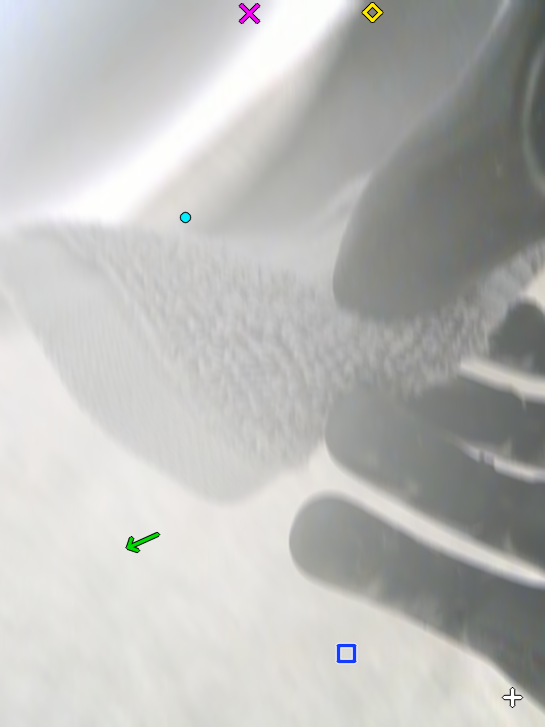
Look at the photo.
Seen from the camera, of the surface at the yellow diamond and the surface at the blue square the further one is the surface at the yellow diamond.
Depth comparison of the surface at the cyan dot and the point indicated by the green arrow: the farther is the surface at the cyan dot.
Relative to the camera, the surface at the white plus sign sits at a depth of fifty-four centimetres.
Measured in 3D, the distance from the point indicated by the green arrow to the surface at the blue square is twenty-three centimetres.
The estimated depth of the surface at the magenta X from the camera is fifty-eight centimetres.
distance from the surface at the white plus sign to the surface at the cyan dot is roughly sixty centimetres
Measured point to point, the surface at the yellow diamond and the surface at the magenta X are twenty-seven centimetres apart.
